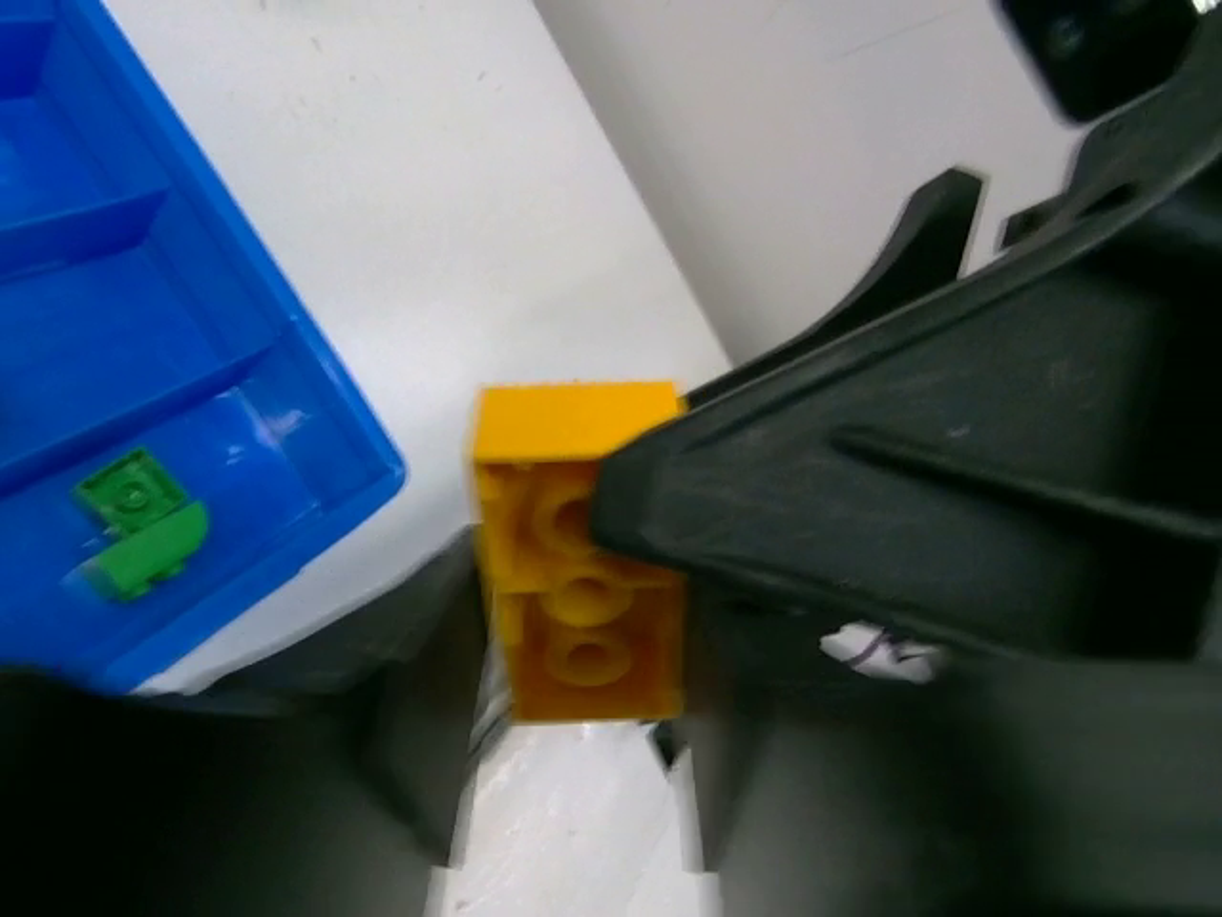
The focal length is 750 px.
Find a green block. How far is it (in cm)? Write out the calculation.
Location: (134, 491)
Edges: (111, 465), (150, 523)
Size in pixels = √((150 − 111)² + (523 − 465)²) = 70 px
True size ≈ 3.1 cm
Depth = focal length × true size ÷ size in pixels = 750 × 3.1 ÷ 70 = 33.2 cm
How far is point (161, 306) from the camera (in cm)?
37.9
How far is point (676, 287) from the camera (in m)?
0.731
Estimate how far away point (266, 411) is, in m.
0.393
